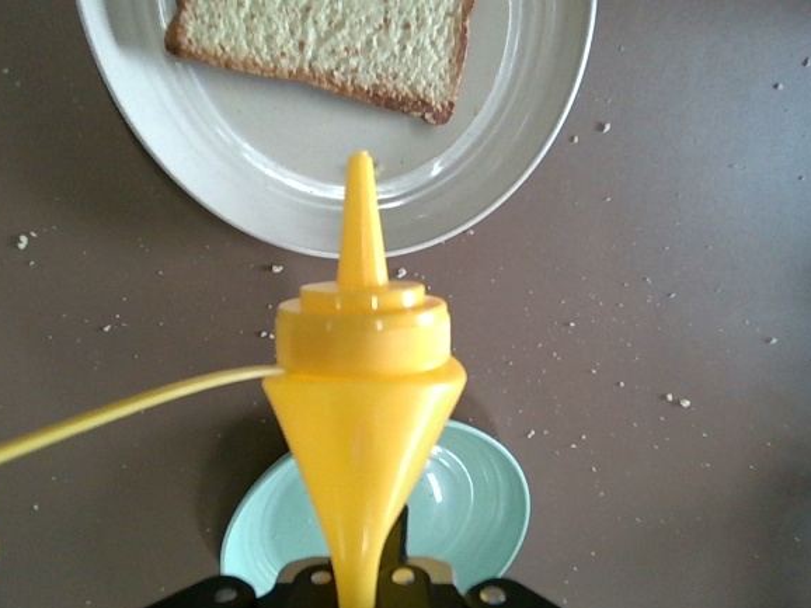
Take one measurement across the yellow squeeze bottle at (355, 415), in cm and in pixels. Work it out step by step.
Physical size ≈ 4.1 cm
Edges: (285, 435), (464, 385)
Apparent size = sqrt((464 - 285)^2 + (435 - 385)^2) = 186 px
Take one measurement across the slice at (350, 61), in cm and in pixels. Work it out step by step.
Physical size ≈ 10.2 cm
Edges: (205, 61), (463, 61)
Apparent size = 463 - 205 = 258 px
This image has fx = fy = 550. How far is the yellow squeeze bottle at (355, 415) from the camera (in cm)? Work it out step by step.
Depth = focal length * physical size / apparent size = 550 * 4.1 / 186 = 12.1 cm
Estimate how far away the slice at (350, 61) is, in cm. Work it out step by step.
Depth = focal length * physical size / apparent size = 550 * 10.2 / 258 = 21.7 cm
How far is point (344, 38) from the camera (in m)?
0.21
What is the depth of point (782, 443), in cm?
45.4
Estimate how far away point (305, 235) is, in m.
0.24
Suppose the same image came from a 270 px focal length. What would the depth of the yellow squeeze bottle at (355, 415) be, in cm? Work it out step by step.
Depth = focal length * physical size / apparent size = 270 * 4.1 / 186 = 6.0 cm
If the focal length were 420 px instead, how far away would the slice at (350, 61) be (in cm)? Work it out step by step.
Depth = focal length * physical size / apparent size = 420 * 10.2 / 258 = 16.6 cm
